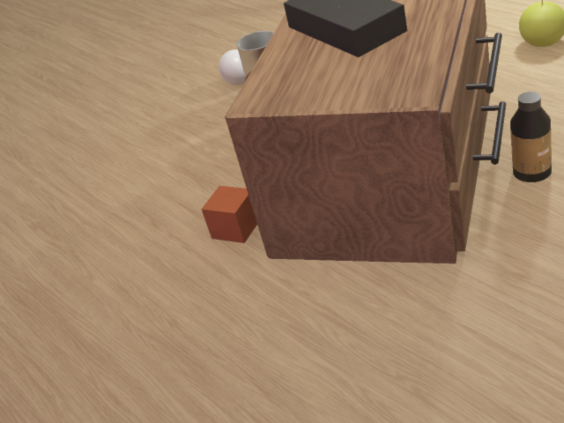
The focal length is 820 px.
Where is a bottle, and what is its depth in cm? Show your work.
Pixel: (530, 139)
Edges: (528, 91), (533, 181)
Size in the image = √((533 − 528)² + (181 − 91)²) = 90 px
Actual size ≈ 13.1 cm
Depth = focal length × actual size ÷ size in the image = 820 × 13.1 ÷ 90 = 119.4 cm
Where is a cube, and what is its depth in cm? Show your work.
Pixel: (229, 214)
Edges: (219, 186), (237, 241)
Size in the image = √((237 − 219)² + (241 − 186)²) = 58 px
Actual size ≈ 8.9 cm
Depth = focal length × actual size ÷ size in the image = 820 × 8.9 ÷ 58 = 125.8 cm
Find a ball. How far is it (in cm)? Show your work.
Pixel: (232, 68)
Edges: (226, 53), (234, 84)
Size in the image = √((234 − 226)² + (84 − 53)²) = 32 px
Actual size ≈ 6.0 cm
Depth = focal length × actual size ÷ size in the image = 820 × 6.0 ÷ 32 = 153.8 cm
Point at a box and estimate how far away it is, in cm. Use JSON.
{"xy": [348, 22], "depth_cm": 106.5}
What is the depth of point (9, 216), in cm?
139.6
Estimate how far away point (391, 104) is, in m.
0.96
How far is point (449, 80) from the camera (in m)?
0.99
